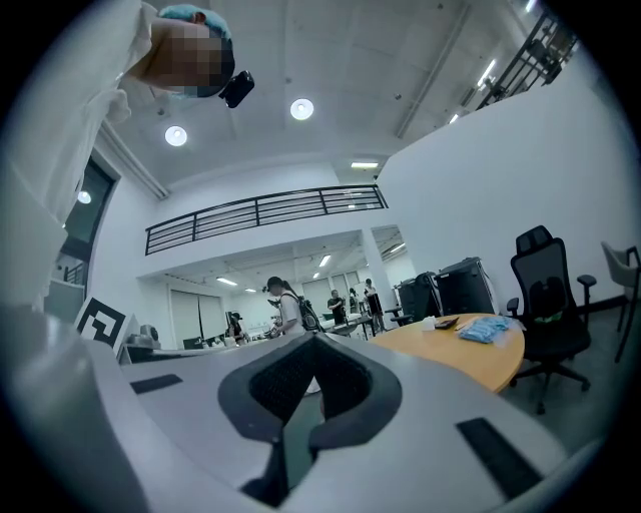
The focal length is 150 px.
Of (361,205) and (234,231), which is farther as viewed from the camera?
(361,205)

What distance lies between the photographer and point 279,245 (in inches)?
111.72

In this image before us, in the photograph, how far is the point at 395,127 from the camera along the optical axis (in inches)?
170.09

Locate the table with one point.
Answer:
[471, 352]

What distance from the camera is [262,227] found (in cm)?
281.5

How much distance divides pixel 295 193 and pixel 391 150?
3975mm

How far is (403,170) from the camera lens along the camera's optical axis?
2652mm

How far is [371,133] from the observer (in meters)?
4.553

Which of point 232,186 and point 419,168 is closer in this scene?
point 419,168

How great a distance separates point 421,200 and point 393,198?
0.817 meters

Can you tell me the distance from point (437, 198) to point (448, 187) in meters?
0.277

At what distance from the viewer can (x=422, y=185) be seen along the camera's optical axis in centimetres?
233.3

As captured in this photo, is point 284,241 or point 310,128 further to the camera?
point 310,128

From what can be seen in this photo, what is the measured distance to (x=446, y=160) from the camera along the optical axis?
1.733 metres

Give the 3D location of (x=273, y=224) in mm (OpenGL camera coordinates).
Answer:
(-909, 615, -2865)

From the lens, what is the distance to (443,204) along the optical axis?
202.7 centimetres

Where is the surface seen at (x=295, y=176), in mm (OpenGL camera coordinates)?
(-633, 2073, -3657)

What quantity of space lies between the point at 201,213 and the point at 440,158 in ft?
15.748
